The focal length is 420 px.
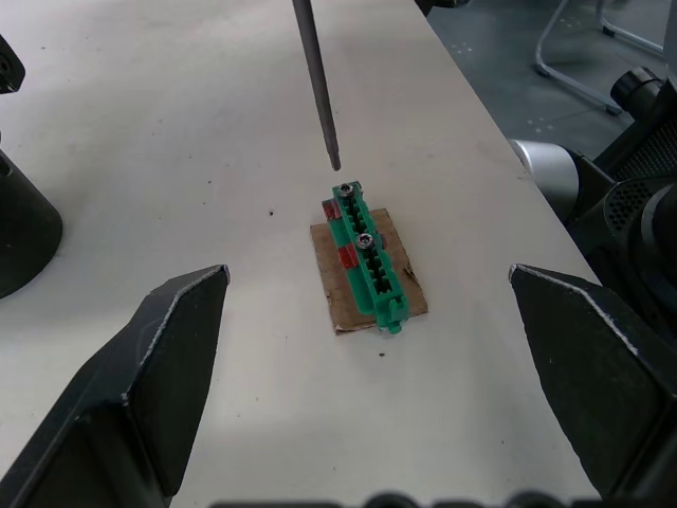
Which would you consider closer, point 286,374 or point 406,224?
point 286,374

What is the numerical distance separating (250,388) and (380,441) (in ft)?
0.125

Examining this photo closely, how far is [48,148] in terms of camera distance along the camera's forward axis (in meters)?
0.176

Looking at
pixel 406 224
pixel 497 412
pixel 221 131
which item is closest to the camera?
pixel 497 412

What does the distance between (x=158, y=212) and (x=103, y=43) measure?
0.133 meters

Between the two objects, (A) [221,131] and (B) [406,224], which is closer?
(B) [406,224]

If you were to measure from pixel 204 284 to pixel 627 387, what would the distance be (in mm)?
77

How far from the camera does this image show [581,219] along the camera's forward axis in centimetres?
28.2

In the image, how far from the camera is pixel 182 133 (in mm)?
176

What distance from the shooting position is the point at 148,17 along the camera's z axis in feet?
0.768

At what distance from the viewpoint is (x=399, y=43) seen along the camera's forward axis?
0.203m

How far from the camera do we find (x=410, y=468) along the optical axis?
10.1 cm

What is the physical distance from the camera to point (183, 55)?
210 millimetres

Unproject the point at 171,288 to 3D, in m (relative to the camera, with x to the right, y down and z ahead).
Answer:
(-0.032, 0.007, 0.079)

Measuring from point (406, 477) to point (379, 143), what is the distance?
11.8 centimetres

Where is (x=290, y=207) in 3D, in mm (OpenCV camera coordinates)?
(-17, -16, 151)

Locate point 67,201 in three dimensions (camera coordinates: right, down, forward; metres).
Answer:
(-0.104, -0.019, 0.158)

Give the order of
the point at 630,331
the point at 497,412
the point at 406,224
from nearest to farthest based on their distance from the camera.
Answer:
1. the point at 630,331
2. the point at 497,412
3. the point at 406,224

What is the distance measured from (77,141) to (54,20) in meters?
0.118

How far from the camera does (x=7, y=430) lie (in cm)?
11.0

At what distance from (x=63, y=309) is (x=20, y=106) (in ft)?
0.403

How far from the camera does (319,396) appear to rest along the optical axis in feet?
0.370

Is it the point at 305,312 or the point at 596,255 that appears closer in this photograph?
the point at 305,312
